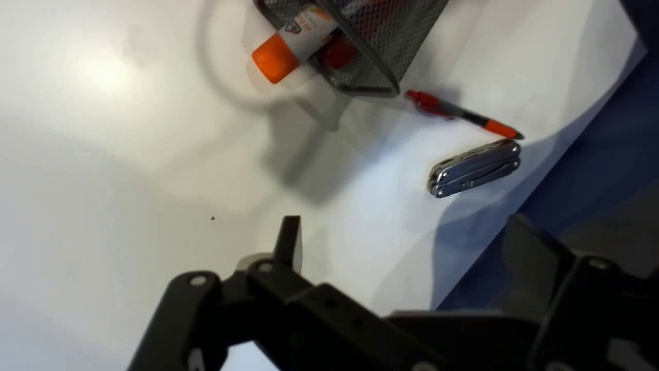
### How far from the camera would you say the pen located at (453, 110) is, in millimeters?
I'd say 349 mm.

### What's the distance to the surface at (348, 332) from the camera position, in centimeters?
About 8.2 cm.

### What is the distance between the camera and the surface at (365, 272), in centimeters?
Depth: 39.7 cm.

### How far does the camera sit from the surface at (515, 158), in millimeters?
Depth: 384 mm.

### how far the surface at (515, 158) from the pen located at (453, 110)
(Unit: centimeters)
9.2 cm or so.

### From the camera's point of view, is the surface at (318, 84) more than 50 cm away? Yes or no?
No.

